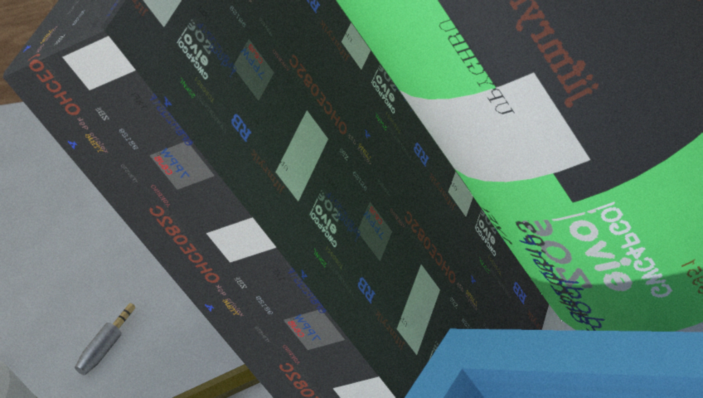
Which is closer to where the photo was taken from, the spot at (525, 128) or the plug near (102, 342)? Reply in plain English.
Measured from the camera, the closer of the spot at (525, 128) and the plug near (102, 342) is the spot at (525, 128).
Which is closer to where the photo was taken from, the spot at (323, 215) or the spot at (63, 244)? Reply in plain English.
Measured from the camera, the closer of the spot at (323, 215) and the spot at (63, 244) is the spot at (323, 215).
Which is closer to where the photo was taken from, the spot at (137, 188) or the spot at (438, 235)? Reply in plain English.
Measured from the camera, the closer of the spot at (137, 188) and the spot at (438, 235) is the spot at (137, 188).
